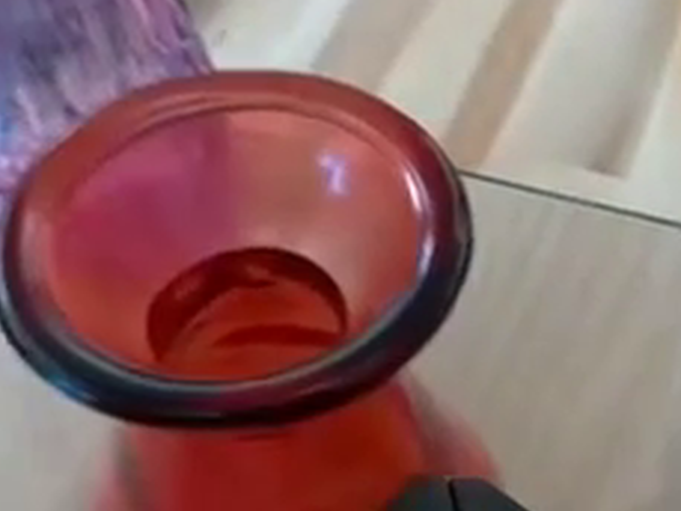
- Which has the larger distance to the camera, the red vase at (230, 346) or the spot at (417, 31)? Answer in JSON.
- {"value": "spot at (417, 31)"}
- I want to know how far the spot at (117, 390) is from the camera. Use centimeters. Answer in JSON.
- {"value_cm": 7.8}
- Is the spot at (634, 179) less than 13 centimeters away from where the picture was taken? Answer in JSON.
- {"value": false}
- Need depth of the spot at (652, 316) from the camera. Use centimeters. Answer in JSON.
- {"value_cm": 20.7}
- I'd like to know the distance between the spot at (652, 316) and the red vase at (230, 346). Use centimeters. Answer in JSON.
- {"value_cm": 13.1}
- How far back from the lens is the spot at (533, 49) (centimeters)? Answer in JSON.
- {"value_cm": 34.9}
